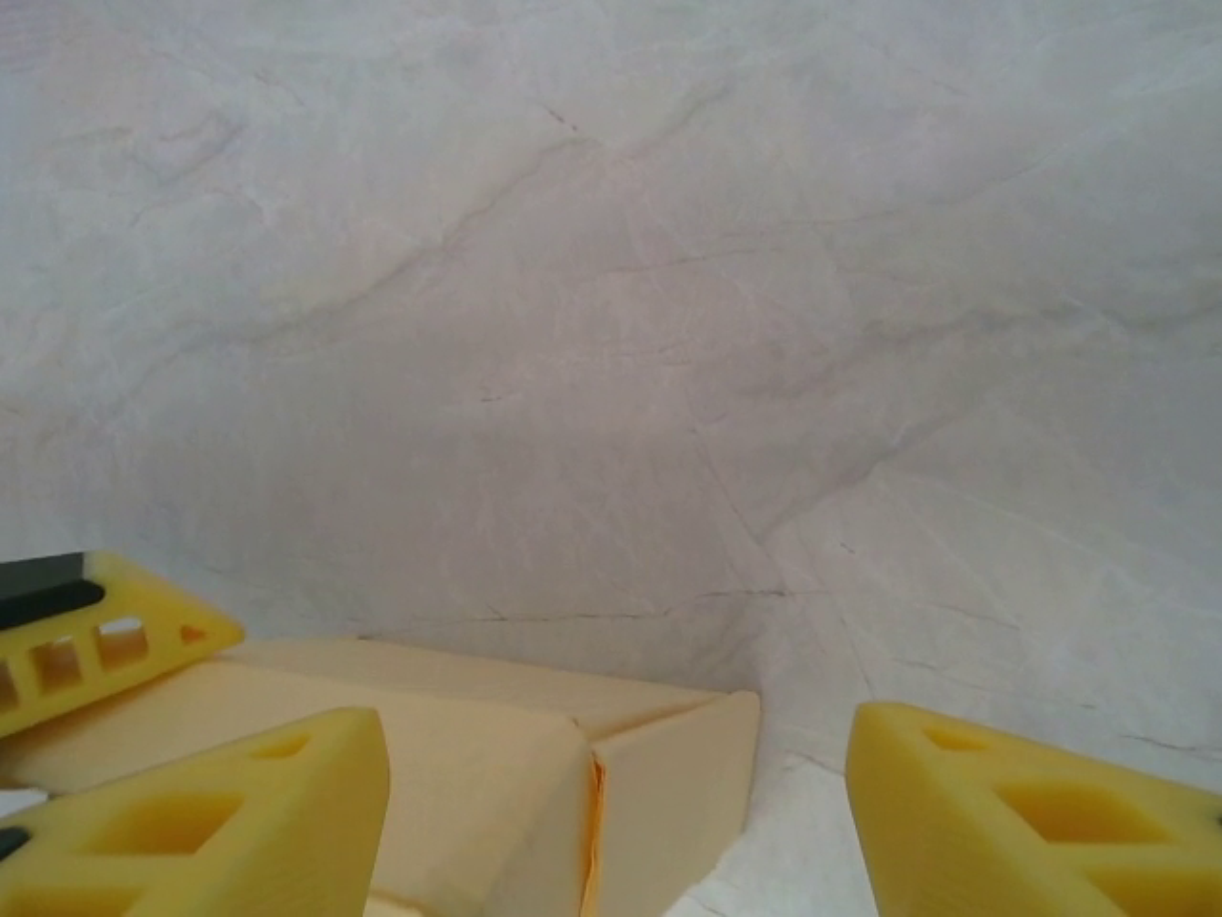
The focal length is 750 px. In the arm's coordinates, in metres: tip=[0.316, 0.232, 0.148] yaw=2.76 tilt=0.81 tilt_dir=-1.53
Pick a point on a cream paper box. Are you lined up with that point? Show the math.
Cream paper box: pixel (558, 793)
Going straight down, the gripper lands at: (804, 697)
Error right in the image ~ -0.022 m
Error up in the image ~ -0.011 m
Image right, in the arm's axes = (cos(yaw), sin(yaw)) = (cos(2.76), sin(2.76)) = (-0.928, 0.372)
Image up, in the arm's axes = (-sin(yaw), cos(yaw)) = (-0.372, -0.928)
Move = error right * image right + error up * image up = -0.022 * (-0.928, 0.372) + (-0.011) * (-0.372, -0.928) = (0.025, 0.002) m
New position = tip + move = (0.316, 0.232) + (0.025, 0.002) = (0.341, 0.234) m
Length of the move = sqrt(0.025**2 + 0.002**2) = 0.025 m
Lined up (within 0.02 m)? 0.025 >= 0.02, so no
